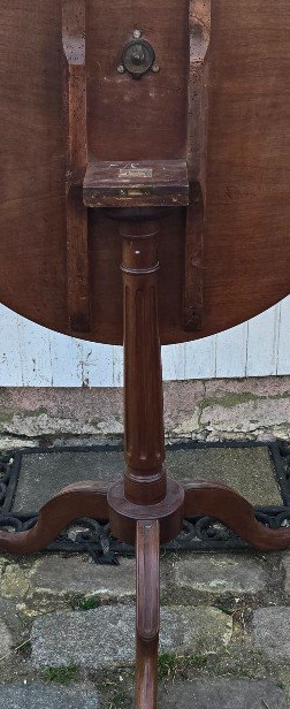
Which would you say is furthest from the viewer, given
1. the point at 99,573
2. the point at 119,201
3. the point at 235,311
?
the point at 99,573

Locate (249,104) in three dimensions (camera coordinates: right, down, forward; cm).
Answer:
(20, -48, 193)

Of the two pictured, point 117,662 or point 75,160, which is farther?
point 117,662

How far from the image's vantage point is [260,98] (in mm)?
1932

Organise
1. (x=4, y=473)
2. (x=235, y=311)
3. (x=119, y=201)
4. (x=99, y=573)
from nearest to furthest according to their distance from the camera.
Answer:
1. (x=119, y=201)
2. (x=235, y=311)
3. (x=99, y=573)
4. (x=4, y=473)

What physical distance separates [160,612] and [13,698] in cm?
45

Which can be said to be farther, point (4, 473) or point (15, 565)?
point (4, 473)

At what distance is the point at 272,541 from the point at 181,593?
11.7 inches

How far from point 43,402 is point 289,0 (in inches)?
70.3

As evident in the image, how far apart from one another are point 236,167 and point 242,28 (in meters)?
0.26

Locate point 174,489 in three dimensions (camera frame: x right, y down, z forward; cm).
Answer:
(7, 34, 249)

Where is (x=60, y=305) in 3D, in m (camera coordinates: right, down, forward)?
(-0.18, -0.11, 2.15)

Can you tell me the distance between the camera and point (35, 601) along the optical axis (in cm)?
256

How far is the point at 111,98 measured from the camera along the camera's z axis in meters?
1.90

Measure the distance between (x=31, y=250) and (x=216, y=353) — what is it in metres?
1.26

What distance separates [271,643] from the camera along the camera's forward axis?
238 centimetres

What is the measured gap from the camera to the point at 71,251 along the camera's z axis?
2004 mm

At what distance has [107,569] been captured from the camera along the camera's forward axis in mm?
2687

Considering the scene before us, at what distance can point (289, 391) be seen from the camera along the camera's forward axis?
3347 millimetres

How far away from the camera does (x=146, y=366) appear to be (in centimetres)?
214

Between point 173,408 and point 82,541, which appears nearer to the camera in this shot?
point 82,541

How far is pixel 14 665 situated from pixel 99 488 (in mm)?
498

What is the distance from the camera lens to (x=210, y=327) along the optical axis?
7.13ft
